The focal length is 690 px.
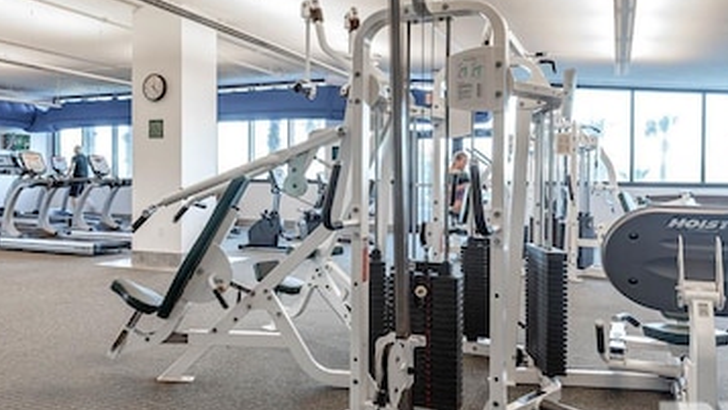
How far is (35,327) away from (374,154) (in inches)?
117

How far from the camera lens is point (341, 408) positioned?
333 centimetres

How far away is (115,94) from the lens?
49.0 feet

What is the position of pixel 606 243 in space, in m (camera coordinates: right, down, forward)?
(0.90, 0.15, 2.76)

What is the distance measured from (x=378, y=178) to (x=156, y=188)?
5.24 meters

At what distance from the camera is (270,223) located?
1052cm

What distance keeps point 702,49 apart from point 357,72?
751 cm

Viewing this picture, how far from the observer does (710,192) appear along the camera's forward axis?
482 inches

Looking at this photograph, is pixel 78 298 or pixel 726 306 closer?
pixel 726 306

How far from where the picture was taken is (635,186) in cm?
1258

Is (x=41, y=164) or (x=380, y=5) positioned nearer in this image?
(x=380, y=5)

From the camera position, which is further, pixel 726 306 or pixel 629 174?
pixel 629 174

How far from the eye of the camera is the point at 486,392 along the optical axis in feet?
12.2

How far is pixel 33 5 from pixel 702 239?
25.0 ft

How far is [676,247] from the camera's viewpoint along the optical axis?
2.70m

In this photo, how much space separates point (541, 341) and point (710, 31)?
5767mm

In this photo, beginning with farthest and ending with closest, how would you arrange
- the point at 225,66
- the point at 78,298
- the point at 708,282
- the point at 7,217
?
the point at 225,66
the point at 7,217
the point at 78,298
the point at 708,282

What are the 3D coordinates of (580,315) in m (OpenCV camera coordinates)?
(1.77, 0.92, 6.04)

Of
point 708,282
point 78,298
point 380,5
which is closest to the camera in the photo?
point 708,282

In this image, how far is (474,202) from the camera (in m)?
3.83

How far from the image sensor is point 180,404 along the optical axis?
3257 millimetres

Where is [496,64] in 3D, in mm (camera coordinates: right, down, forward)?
(495, -540, 2736)

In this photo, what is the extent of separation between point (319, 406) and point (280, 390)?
301 millimetres
